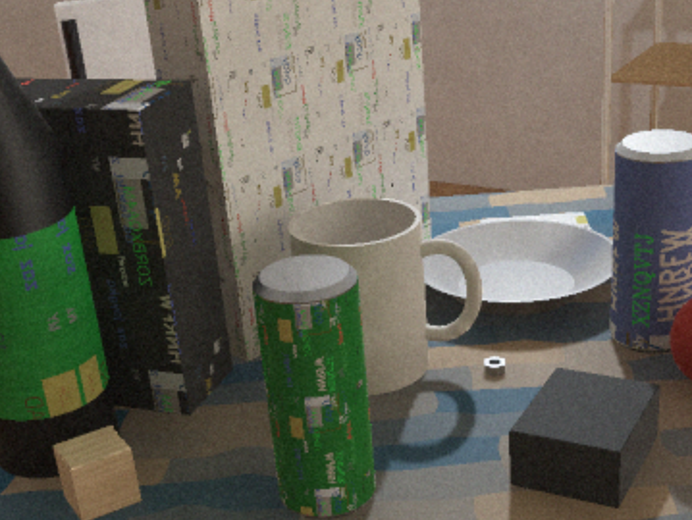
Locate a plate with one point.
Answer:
(523, 264)

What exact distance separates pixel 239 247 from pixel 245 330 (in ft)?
0.19

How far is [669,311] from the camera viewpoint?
28.44 inches

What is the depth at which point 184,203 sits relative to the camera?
68.9 centimetres

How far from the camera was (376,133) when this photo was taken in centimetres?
81.6

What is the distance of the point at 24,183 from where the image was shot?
598 mm

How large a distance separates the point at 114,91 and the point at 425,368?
26.0 centimetres

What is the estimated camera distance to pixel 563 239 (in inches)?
34.67

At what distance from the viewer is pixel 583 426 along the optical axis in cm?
59.9

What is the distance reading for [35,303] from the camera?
0.62 meters

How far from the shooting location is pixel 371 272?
0.69m

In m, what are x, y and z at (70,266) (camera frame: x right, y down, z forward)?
(-0.153, 0.004, 0.631)

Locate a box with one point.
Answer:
(585, 436)

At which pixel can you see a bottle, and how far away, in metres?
[4, 226], 0.599 metres

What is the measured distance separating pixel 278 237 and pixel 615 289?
0.732 ft

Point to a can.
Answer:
(654, 235)

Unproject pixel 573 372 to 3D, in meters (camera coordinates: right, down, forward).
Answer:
(0.130, 0.065, 0.653)
